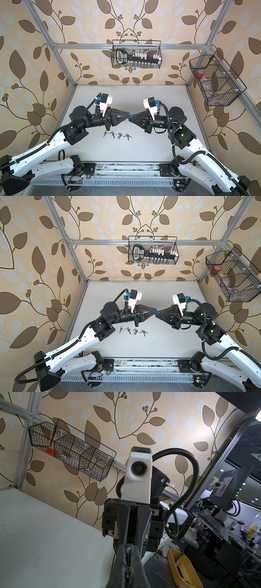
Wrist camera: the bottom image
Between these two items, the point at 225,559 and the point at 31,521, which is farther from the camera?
the point at 225,559

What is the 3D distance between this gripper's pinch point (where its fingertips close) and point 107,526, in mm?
98

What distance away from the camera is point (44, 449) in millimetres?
539

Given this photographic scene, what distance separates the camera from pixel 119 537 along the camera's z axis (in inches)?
4.87

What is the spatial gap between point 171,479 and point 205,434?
0.284m

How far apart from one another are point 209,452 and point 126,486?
66.8 cm

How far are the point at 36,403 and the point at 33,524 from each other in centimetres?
58.9

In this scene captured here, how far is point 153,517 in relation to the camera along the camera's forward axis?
0.185 metres

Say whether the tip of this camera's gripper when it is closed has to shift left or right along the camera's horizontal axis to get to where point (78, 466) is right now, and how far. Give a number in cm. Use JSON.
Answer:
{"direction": "left", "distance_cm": 24.3}

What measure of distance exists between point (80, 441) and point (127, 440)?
0.265 metres

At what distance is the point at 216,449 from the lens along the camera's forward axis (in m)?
0.618

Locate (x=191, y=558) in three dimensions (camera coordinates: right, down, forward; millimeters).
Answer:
(627, 664, 1136)

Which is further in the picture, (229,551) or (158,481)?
(229,551)

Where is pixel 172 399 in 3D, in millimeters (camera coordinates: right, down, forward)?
(217, -436, 565)

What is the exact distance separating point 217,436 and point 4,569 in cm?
105.6

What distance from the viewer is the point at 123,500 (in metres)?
0.184

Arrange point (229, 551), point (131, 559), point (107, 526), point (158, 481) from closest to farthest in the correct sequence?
point (131, 559) → point (107, 526) → point (158, 481) → point (229, 551)

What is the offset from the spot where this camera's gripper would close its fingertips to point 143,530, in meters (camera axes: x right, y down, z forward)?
(0.017, -0.005, 0.037)

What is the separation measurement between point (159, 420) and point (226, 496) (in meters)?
0.508

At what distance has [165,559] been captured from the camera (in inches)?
30.42

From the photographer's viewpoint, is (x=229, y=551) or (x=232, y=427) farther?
(x=229, y=551)

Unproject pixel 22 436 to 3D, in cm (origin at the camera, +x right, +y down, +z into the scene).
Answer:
(-61.2, -28.1, 60.5)

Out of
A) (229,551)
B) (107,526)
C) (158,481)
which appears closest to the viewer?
(107,526)

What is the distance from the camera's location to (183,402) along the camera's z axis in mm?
564

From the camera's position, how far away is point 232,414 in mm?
569

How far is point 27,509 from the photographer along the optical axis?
22.47 inches

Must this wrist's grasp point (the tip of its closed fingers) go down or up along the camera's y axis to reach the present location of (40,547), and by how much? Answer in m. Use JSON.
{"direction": "down", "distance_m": 0.175}
